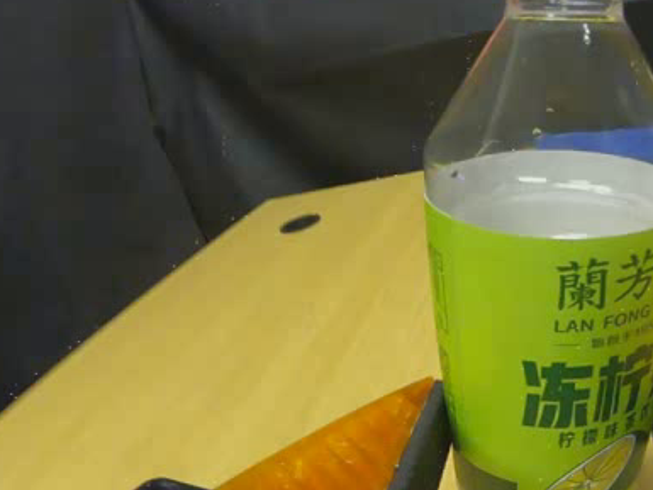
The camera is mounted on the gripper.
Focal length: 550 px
In this image, the depth of the wooden table @ (275, 339) is roughly 37.5 centimetres.
Between the point at (251, 433) and the point at (295, 458), the one that comes first in depth is the point at (295, 458).
The picture puts the point at (136, 73) at a depth of 77.7 centimetres.
The point at (138, 467) lies at roughly 28.2 centimetres from the camera.
In this image, the depth of the point at (523, 485) is roughly 11.7 centimetres.
Straight-line distance, the point at (563, 361) to the wooden table @ (275, 339): 29.6 centimetres.
In camera coordinates, the point at (563, 361) has a depth of 9.4 centimetres.
The z-distance from the camera to the point at (467, 455) is 12.9 centimetres.
